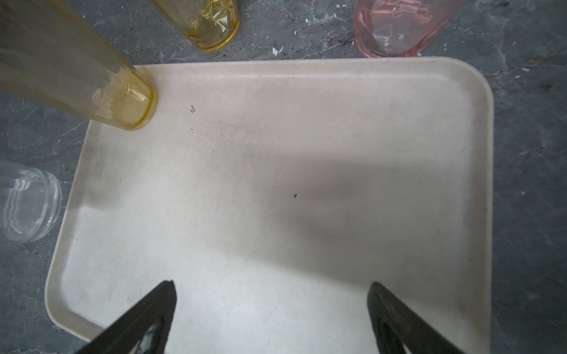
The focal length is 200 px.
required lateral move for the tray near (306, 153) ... Right.
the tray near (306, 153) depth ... 18 centimeters.
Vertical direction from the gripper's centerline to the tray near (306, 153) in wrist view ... Up.
